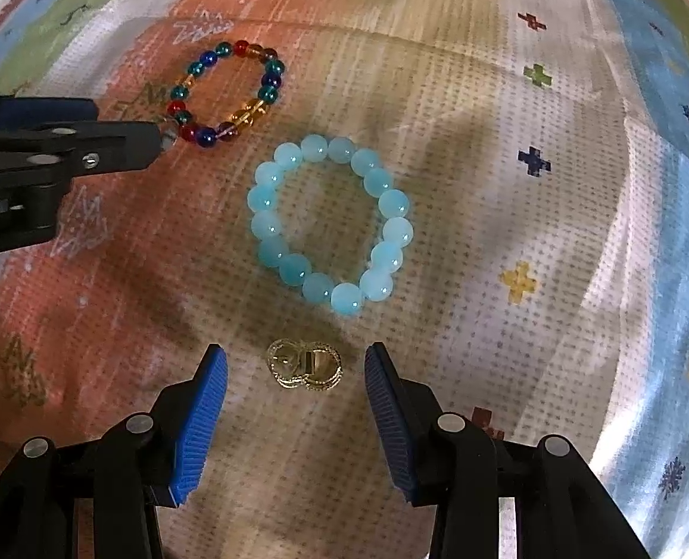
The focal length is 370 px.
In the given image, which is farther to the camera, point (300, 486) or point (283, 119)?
point (283, 119)

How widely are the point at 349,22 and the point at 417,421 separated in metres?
0.189

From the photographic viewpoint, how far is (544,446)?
0.071m

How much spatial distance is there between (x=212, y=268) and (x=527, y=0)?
0.841ft

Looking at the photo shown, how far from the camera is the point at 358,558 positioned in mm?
102

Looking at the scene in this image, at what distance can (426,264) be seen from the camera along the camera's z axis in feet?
0.433

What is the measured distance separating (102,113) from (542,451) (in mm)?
235

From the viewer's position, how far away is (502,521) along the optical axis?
0.103 meters

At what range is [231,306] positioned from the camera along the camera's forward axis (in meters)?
0.130

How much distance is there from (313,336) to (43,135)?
10.6cm

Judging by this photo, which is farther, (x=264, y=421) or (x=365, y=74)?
(x=365, y=74)

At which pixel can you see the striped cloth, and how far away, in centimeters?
(481,144), 14.2 centimeters

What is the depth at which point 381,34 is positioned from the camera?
0.519 ft

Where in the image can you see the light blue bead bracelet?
[330,224]

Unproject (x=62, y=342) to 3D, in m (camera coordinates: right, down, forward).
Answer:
(-0.122, 0.029, 0.124)

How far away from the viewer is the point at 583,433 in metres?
0.112

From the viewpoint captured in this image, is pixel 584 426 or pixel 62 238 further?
pixel 62 238

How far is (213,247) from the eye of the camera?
0.136 metres

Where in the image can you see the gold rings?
[305,367]

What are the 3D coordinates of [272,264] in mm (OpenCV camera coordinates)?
(-26, -6, 132)
